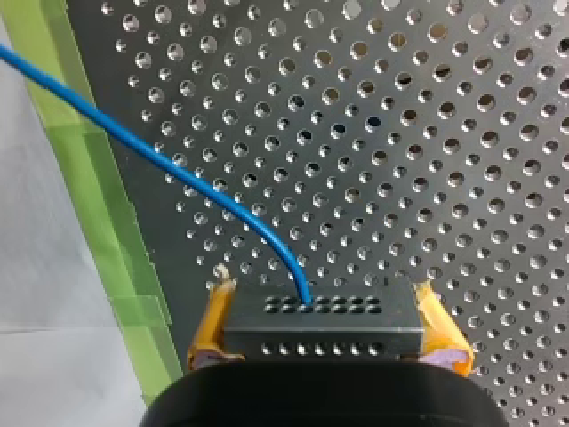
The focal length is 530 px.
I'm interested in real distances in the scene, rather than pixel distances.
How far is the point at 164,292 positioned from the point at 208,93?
0.149 metres

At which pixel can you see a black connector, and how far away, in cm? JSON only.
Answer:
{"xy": [324, 321], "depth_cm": 11.1}

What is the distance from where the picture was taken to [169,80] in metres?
0.312

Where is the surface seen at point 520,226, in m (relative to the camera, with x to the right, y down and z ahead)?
(0.137, 0.008, 0.305)

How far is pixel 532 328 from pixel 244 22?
25.3cm

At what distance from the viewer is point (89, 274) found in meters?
0.391

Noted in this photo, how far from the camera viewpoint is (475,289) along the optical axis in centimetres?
32.9

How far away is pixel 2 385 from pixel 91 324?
0.137m

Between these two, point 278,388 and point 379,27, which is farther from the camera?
point 379,27

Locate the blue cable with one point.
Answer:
(153,155)

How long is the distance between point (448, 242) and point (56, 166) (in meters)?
0.254

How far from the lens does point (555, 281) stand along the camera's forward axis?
0.315 metres

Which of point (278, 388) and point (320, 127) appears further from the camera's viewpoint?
point (320, 127)

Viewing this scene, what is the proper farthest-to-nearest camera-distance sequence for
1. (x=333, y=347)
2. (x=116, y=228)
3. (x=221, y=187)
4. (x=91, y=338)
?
(x=91, y=338) > (x=116, y=228) > (x=221, y=187) > (x=333, y=347)

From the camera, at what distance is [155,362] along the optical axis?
412 mm

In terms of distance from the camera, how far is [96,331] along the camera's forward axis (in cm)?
41.5

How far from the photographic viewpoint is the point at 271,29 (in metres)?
0.288

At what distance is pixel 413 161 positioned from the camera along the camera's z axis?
11.89 inches

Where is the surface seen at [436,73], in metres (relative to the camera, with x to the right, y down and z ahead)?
(0.081, -0.074, 0.283)
